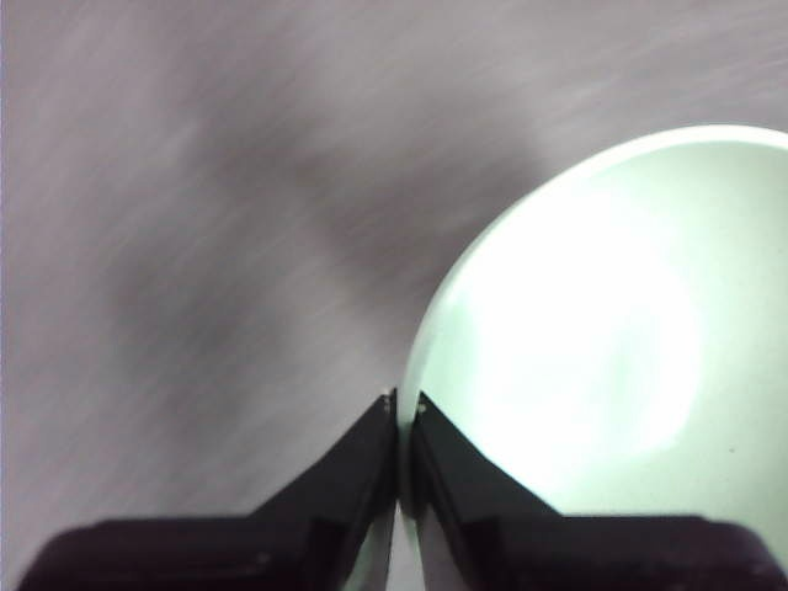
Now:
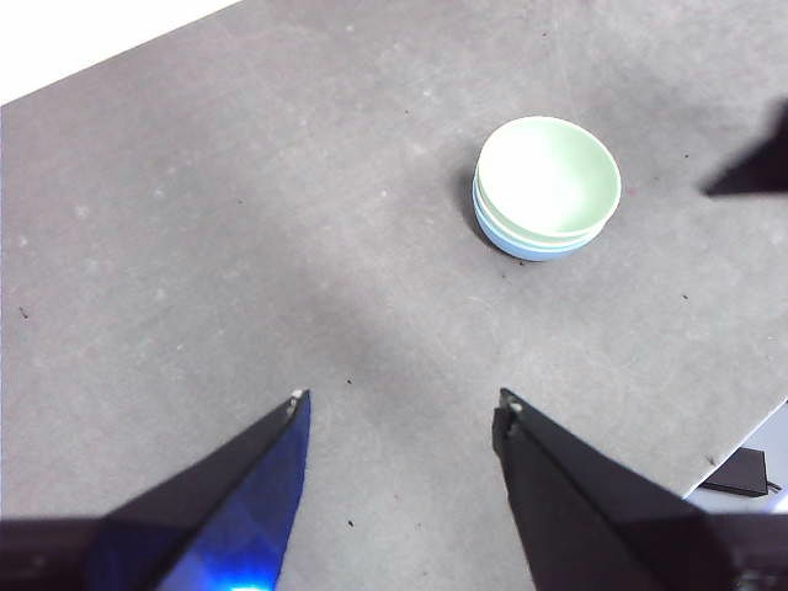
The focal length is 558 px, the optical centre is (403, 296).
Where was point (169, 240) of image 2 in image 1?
[201, 59]
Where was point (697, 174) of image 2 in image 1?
out of view
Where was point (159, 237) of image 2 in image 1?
[186, 46]
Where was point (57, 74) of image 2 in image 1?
out of view
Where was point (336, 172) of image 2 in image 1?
[507, 32]
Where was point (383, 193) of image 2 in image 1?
[573, 95]
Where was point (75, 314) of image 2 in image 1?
[10, 142]
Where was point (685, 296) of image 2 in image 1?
out of view
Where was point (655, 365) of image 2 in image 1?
out of view
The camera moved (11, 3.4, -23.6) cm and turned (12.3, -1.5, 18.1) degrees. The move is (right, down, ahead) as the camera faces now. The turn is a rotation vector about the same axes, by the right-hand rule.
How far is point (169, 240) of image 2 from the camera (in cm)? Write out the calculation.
Same point in image 1: (201, 59)
Lens distortion: small
Corrected for the turn = (201, 59) rotated by (-12.3, 1.5, -18.1) degrees = (186, 256)
Shift in x = 186 - 169 = 17 px
Pixels from centre = 186 - 403 = -217 px
Depth = (focal length * move right - pixels from centre * move ahead) / shift = (558 * 11 - (-217) * (-23.6)) / 17 = (6138 - 5121.2) / 17 = 1016.8 / 17 = 59.8 cm
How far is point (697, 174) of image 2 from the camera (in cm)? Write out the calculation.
Same point in image 1: out of view, so can't triangulate
Depth ≈ 64.8 cm
